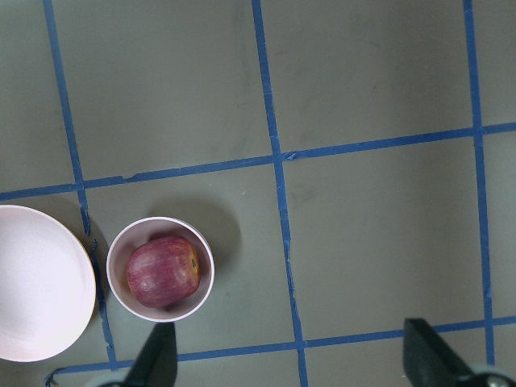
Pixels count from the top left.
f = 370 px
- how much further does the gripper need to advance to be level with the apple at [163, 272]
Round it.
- Around 9in.
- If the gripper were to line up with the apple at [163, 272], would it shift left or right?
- Left.
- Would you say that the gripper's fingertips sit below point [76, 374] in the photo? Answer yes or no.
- No.
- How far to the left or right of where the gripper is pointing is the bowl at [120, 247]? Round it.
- Left by 7in.
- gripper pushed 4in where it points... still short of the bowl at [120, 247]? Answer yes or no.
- Yes.
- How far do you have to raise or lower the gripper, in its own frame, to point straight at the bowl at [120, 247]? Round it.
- Down by 1in.
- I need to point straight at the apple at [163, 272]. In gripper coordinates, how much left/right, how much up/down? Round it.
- Left by 5in, down by 2in.
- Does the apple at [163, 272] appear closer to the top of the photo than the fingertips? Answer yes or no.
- Yes.
